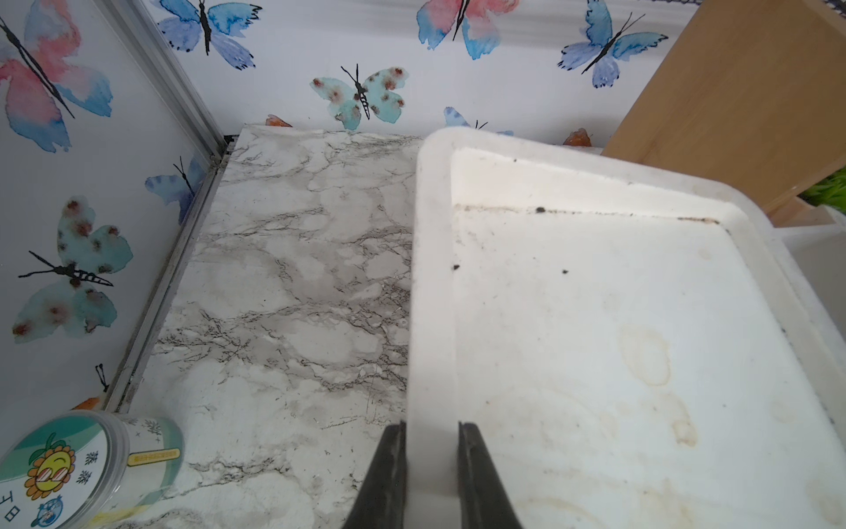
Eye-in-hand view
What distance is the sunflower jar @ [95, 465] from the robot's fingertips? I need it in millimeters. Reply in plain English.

approx 299 millimeters

